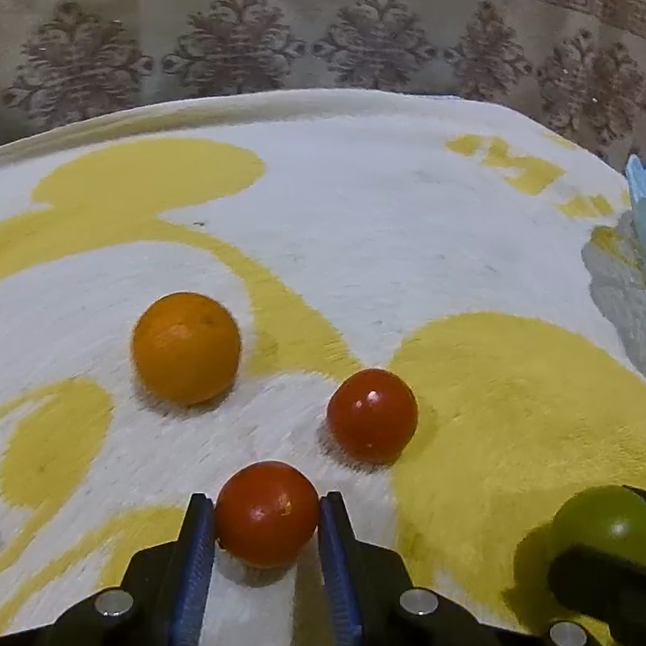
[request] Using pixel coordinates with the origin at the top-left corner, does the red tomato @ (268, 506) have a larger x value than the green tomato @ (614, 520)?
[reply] No.
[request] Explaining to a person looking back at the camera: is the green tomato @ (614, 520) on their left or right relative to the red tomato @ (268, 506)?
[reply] Left.
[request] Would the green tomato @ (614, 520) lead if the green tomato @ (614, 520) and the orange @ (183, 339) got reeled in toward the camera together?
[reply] Yes.
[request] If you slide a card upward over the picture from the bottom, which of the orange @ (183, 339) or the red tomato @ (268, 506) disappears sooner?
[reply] The red tomato.
